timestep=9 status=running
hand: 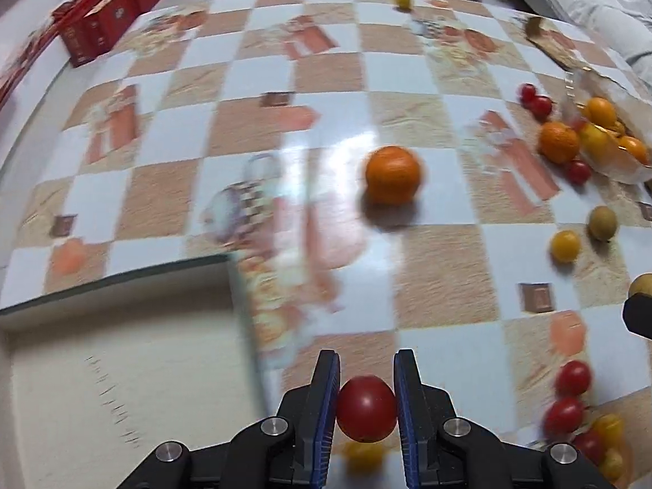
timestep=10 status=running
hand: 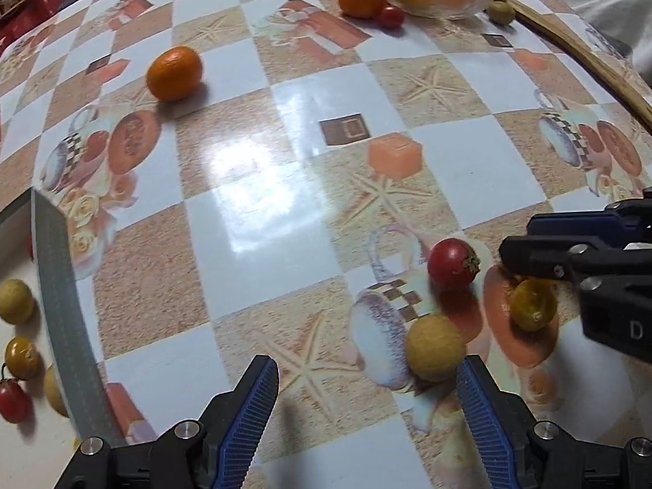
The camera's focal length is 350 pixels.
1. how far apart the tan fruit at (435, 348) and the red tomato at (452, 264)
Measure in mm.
37
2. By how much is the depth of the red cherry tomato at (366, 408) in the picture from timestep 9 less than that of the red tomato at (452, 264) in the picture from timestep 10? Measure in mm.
39
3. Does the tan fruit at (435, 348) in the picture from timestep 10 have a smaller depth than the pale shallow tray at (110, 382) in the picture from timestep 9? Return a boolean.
True
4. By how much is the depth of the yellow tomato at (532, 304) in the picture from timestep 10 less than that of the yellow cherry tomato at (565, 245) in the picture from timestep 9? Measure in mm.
58
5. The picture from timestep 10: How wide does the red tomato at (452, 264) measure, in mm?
24
